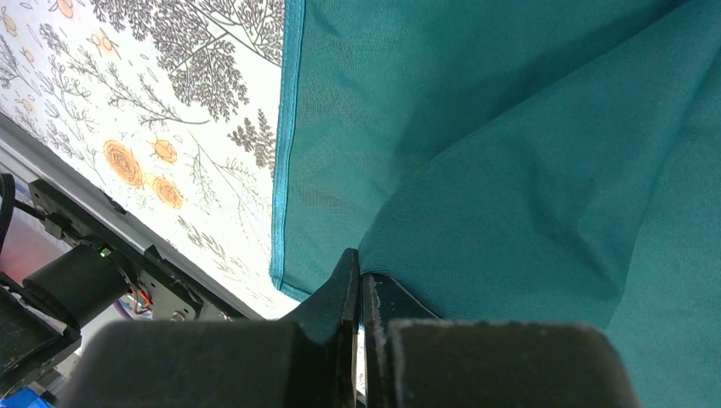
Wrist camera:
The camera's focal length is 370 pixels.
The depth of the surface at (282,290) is 25.8 cm.
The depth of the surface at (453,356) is 3.2 cm.
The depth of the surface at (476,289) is 12.7 cm.
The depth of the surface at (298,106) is 17.6 cm.
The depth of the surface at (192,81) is 19.7 cm.
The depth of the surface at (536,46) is 12.2 cm.
